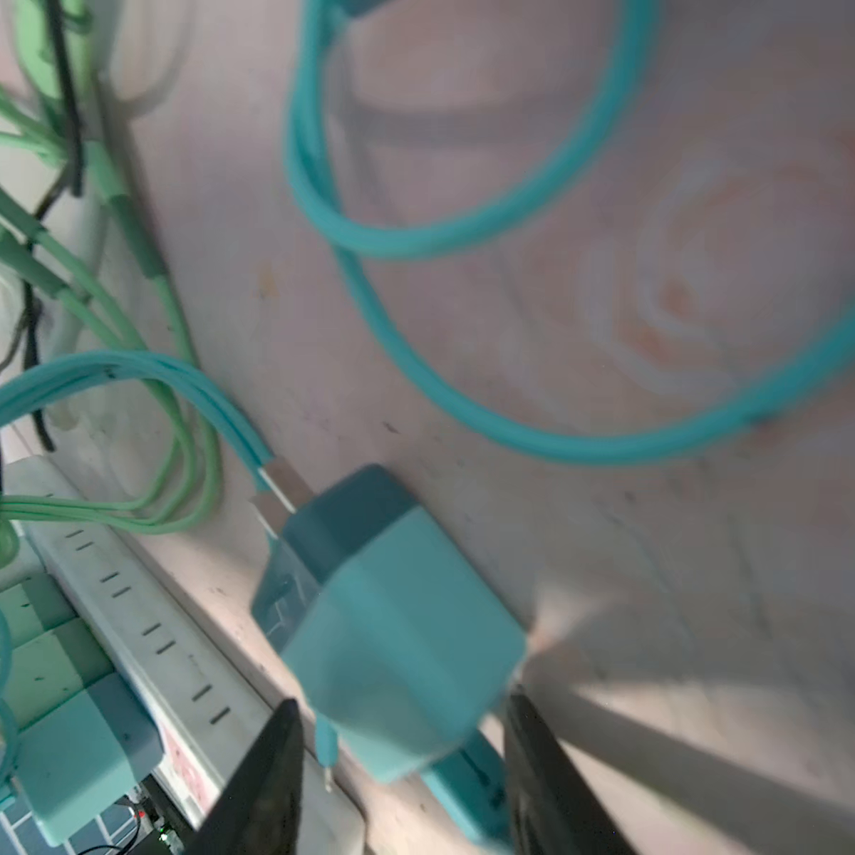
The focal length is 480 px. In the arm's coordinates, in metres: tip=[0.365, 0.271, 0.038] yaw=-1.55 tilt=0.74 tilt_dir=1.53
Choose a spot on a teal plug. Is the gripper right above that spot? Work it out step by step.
Teal plug: pixel (390, 643)
Where the gripper would land: (391, 722)
Error right in the picture ≈ 0.002 m
Error up in the picture ≈ 0.023 m
Picture right, in the arm's axes = (cos(yaw), sin(yaw)) = (cos(-1.55), sin(-1.55)) = (0.021, -1.000)
Picture up, in the arm's axes = (-sin(yaw), cos(yaw)) = (1.000, 0.021)
Move = error right · picture right + error up · picture up = 0.002 · (0.021, -1.000) + 0.023 · (1.000, 0.021) = (0.023, -0.002) m
Target = tip + move = (0.365, 0.271) + (0.023, -0.002) = (0.388, 0.269) m
Length of the move = √(0.023² + (-0.002)²) = 0.023 m
Lined up (within 0.02 m)? 0.023 ≥ 0.02, so no
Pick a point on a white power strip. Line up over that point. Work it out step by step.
White power strip: pixel (152, 629)
Where the gripper would land: (391, 722)
Error right in the picture ≈ -0.145 m
Error up in the picture ≈ -0.072 m (measured in the arm's xy plane; from this camera angle, the point appears above the landing spot)
Picture right, in the arm's axes = (cos(yaw), sin(yaw)) = (cos(-1.55), sin(-1.55)) = (0.021, -1.000)
Picture up, in the arm's axes = (-sin(yaw), cos(yaw)) = (1.000, 0.021)
Move = error right · picture right + error up · picture up = -0.145 · (0.021, -1.000) + (-0.072) · (1.000, 0.021) = (-0.075, 0.143) m
Target = tip + move = (0.365, 0.271) + (-0.075, 0.143) = (0.290, 0.414) m
Length of the move = √((-0.075)² + 0.143²) = 0.161 m
Lined up before moving (within 0.02 m)? 0.161 ≥ 0.02, so no
